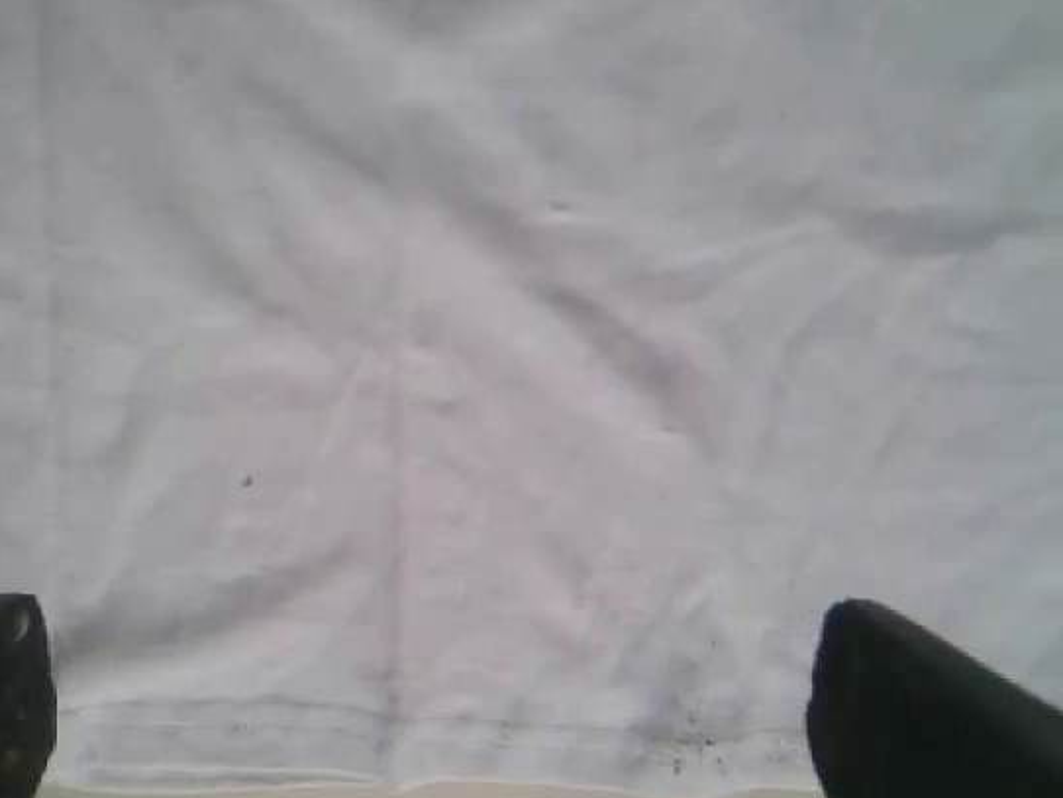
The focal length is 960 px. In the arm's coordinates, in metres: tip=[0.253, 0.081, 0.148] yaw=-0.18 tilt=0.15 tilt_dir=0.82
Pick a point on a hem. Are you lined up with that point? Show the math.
Hem: pixel (399, 728)
Where the gripper would land: (379, 383)
Error right in the picture ≈ 0.008 m
Error up in the picture ≈ -0.108 m
Picture right, in the arm's axes = (cos(yaw), sin(yaw)) = (cos(-0.18), sin(-0.18)) = (0.984, -0.179)
Picture up, in the arm's axes = (-sin(yaw), cos(yaw)) = (0.179, 0.984)
Move = error right × picture right + error up × picture up = 0.008 × (0.984, -0.179) + (-0.108) × (0.179, 0.984) = (-0.011, -0.108) m
Goal = tip + move = (0.253, 0.081) + (-0.011, -0.108) = (0.242, -0.027) m
Length of the move = √((-0.011)² + (-0.108)²) = 0.109 m
Lined up (within 0.02 m)? 0.109 ≥ 0.02, so no
